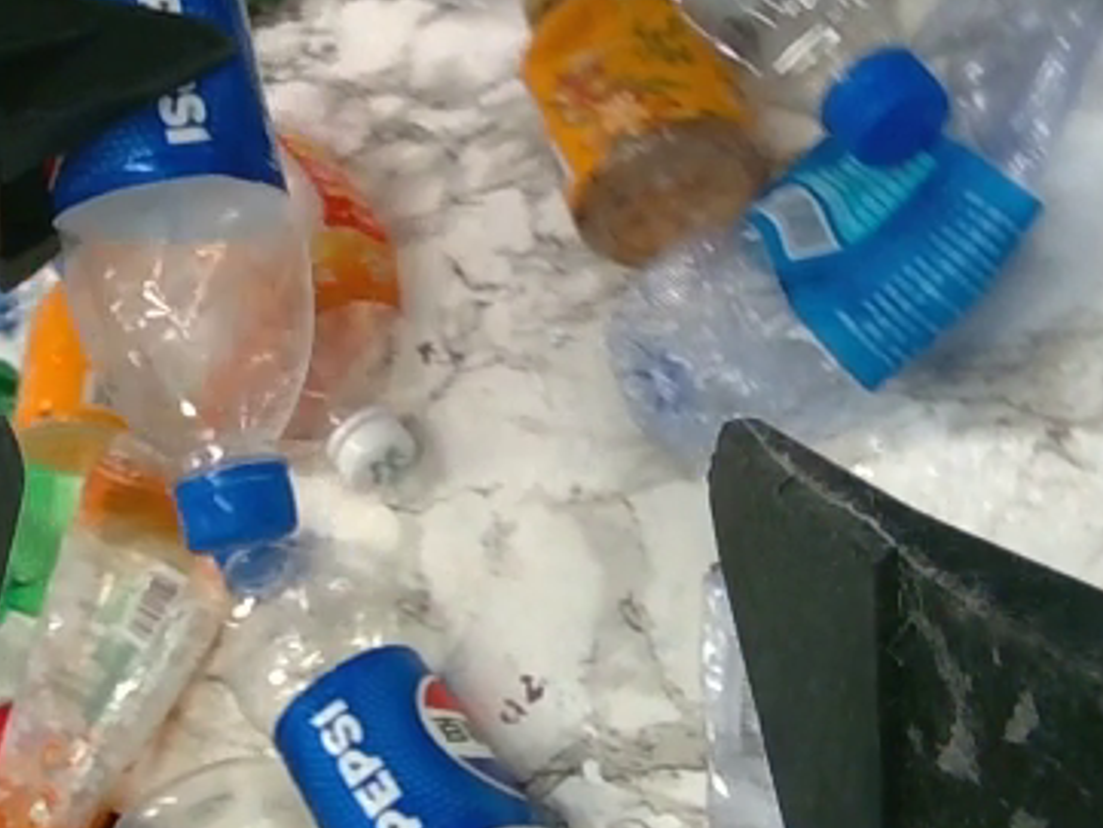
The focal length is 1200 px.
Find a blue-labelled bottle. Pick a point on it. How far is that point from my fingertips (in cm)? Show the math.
Where the fingertips would meet: at (359, 447), depth ≈ 14.9 cm
Blue-labelled bottle: at (175, 221), depth ≈ 31.1 cm
Forward = object depth − fingertip depth = 31.1 − 14.9 = 16.2 cm
Right of the fingertips ≈ -5.4 cm
Down from the fingertips ≈ -3.7 cm
Straight-line distance = √(forward² + right² + down²) = √(16.2² + (-5.4)² + (-3.7)²) = 17.5 cm
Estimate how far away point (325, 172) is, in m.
0.493
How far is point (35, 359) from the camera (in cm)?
55.2
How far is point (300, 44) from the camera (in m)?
0.584
